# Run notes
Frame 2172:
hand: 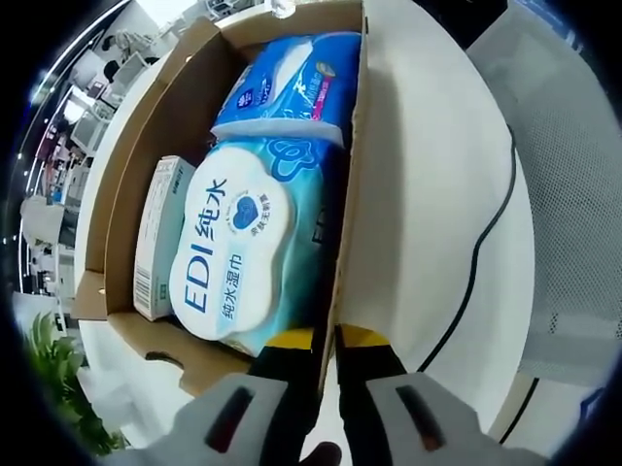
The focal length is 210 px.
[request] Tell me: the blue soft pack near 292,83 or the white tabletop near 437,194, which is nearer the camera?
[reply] blue soft pack
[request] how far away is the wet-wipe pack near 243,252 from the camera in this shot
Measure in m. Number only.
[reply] 0.087
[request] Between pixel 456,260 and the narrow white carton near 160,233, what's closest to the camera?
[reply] narrow white carton near 160,233
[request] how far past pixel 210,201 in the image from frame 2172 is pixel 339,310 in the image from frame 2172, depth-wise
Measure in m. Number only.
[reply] 0.042
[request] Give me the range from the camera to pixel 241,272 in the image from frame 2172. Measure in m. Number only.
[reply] 0.086
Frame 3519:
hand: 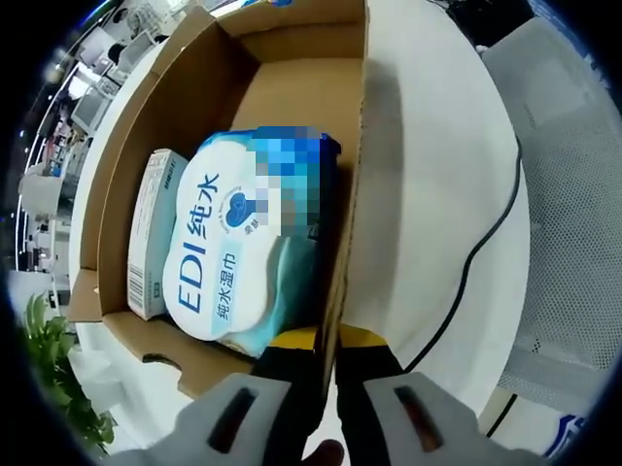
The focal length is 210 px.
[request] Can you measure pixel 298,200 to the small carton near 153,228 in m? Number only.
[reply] 0.096
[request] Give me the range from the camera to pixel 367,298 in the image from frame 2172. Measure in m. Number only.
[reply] 0.134
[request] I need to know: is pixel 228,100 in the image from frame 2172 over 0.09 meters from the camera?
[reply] yes
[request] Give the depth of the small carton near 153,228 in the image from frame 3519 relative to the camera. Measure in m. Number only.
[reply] 0.096
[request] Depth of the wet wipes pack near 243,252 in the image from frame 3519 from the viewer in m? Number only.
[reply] 0.086
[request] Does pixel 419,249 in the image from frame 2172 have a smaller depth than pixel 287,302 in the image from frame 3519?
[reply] no
